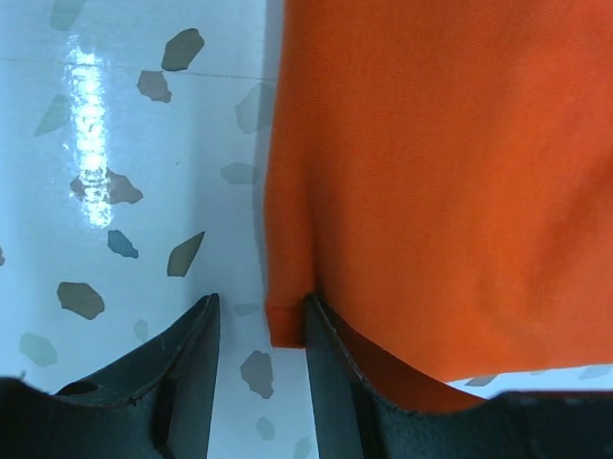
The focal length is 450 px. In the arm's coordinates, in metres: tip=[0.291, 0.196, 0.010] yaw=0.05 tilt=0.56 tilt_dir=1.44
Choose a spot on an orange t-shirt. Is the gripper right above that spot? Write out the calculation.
Orange t-shirt: at (442, 181)
Going straight down, the gripper lands at: (259, 301)
Offset right in the picture ≈ 0.058 m
Offset up in the picture ≈ 0.042 m
Picture right, in the arm's axes = (cos(yaw), sin(yaw)) = (cos(0.05), sin(0.05)) = (0.999, 0.050)
Picture up, in the arm's axes = (-sin(yaw), cos(yaw)) = (-0.050, 0.999)
Move = offset right × picture right + offset up × picture up = 0.058 × (0.999, 0.050) + 0.042 × (-0.050, 0.999) = (0.056, 0.045) m
New position = tip + move = (0.291, 0.196) + (0.056, 0.045) = (0.347, 0.241) m
Distance to move = √(0.056² + 0.045²) = 0.072 m
Lined up (within 0.02 m)? 0.072 ≥ 0.02, so no
